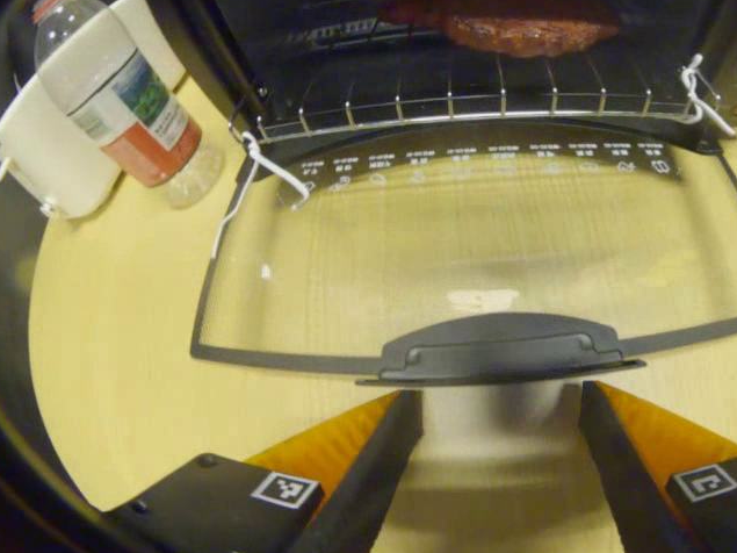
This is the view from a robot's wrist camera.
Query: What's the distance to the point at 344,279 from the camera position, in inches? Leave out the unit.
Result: 7.8
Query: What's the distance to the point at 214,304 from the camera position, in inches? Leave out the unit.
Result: 8.7
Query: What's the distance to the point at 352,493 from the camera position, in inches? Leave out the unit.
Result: 3.5
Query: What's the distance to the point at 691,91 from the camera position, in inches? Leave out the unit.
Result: 4.3
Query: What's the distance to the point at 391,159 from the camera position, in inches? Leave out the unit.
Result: 8.5
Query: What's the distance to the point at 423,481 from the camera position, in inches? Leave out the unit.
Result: 6.0
